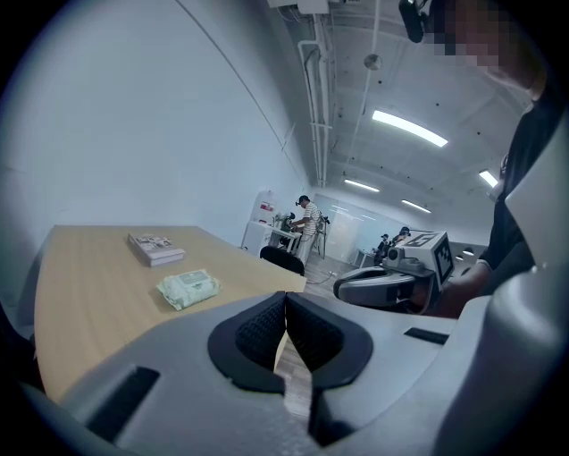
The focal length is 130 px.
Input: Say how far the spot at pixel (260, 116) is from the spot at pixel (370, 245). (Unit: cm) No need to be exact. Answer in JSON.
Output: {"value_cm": 485}
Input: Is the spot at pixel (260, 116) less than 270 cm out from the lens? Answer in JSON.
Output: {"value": true}
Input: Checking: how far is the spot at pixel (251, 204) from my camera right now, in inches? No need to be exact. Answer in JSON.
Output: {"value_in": 72}
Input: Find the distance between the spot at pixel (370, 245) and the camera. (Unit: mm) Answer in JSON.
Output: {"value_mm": 4282}
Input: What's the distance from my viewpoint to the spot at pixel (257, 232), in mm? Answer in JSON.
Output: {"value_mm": 1867}
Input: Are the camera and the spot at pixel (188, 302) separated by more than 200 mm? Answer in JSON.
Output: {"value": true}
